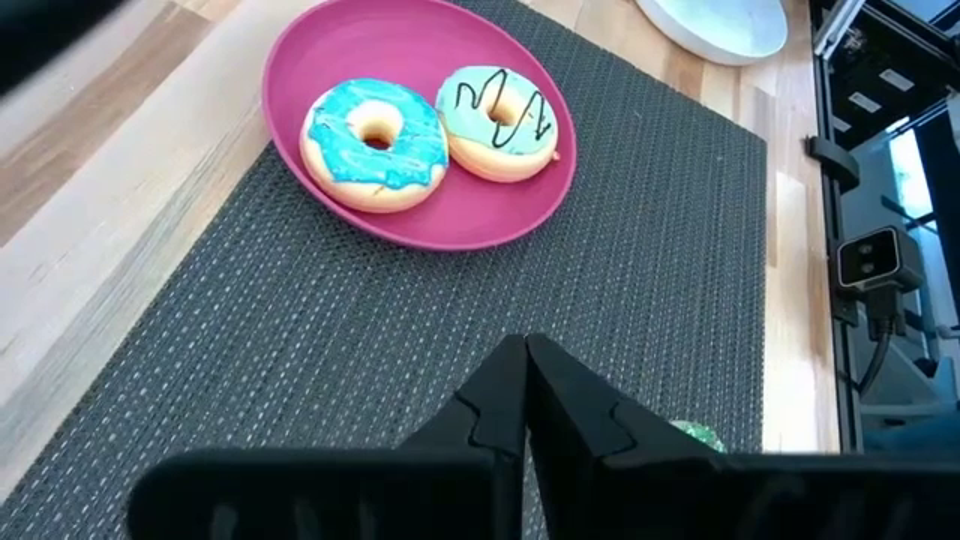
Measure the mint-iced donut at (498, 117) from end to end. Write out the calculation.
True span ≈ 8.0 cm
Edges: (482, 66), (517, 180)
Apparent span = sqrt((517 - 482)^2 + (180 - 66)^2) = 119 px
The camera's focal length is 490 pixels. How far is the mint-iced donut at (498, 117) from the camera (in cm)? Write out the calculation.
Depth = focal length * true span / apparent span = 490 * 8.0 / 119 = 32.9 cm
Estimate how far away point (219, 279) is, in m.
0.245
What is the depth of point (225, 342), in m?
0.234
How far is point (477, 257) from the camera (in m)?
0.300
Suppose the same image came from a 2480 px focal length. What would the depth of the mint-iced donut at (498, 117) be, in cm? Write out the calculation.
Depth = focal length * true span / apparent span = 2480 * 8.0 / 119 = 166.7 cm
